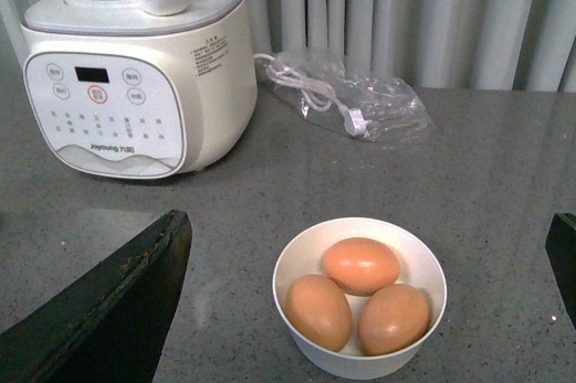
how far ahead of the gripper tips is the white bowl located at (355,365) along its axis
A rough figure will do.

8 cm forward.

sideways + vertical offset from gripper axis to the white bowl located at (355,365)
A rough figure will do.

1 cm right / 19 cm down.

